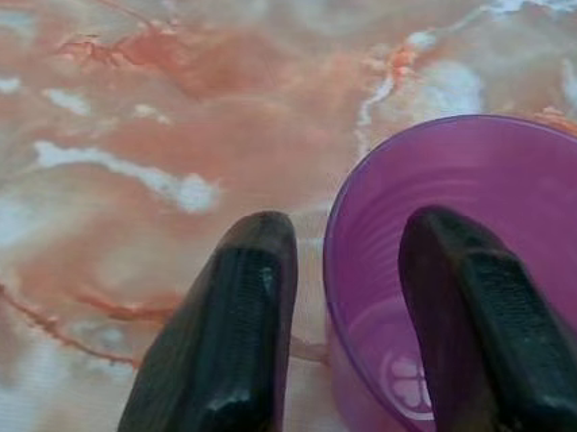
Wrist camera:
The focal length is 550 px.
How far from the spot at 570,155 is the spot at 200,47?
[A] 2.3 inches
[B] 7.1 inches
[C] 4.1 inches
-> B
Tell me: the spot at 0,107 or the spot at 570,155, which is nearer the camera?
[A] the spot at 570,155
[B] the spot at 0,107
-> A
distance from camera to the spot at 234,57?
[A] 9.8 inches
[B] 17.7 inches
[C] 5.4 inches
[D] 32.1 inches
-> A
